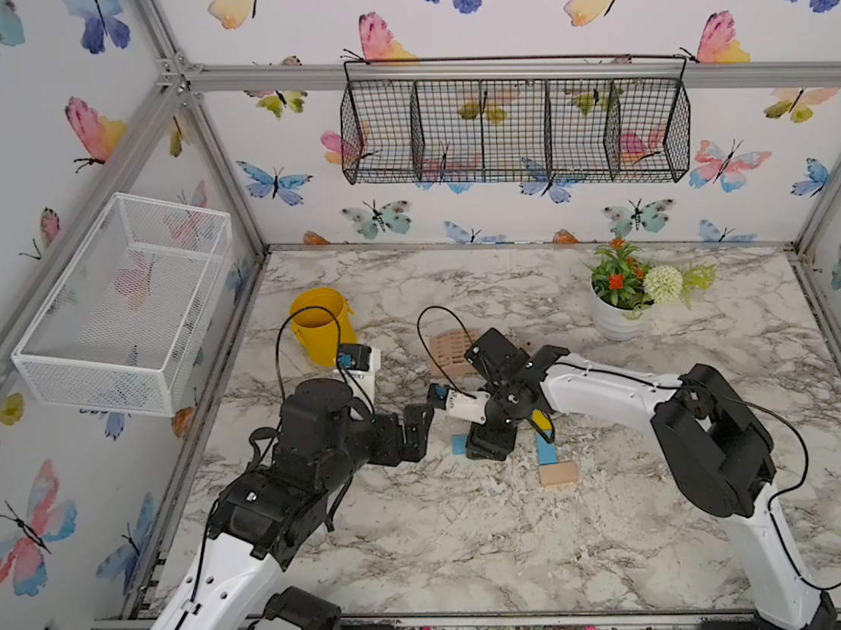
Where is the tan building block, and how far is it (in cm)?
(556, 472), 90.8 cm
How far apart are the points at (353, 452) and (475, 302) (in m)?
0.549
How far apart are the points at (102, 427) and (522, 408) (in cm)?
60.4
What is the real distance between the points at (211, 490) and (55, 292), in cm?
40.7
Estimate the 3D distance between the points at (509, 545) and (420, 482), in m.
0.171
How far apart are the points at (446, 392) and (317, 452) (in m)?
0.302
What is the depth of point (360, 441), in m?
0.644
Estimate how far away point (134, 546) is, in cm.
87.0
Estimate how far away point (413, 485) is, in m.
0.906
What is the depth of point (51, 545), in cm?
71.2
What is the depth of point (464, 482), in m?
0.908
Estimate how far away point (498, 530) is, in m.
0.862
